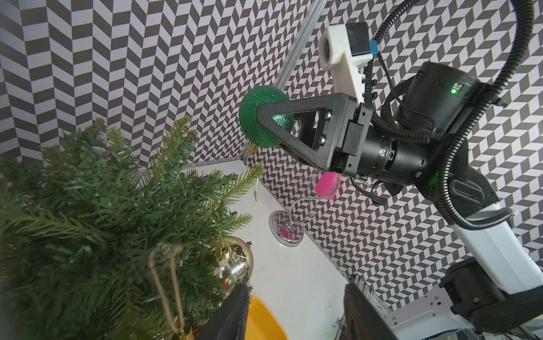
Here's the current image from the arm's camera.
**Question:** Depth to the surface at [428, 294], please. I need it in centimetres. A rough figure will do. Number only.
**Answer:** 39

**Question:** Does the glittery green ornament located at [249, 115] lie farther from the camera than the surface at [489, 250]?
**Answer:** no

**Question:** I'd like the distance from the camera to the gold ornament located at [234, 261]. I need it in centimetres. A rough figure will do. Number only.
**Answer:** 18

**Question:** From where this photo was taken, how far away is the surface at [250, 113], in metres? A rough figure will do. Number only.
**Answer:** 0.18

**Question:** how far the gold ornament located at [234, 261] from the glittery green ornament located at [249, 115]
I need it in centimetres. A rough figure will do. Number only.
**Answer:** 13

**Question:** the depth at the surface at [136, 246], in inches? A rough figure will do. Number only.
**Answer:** 5

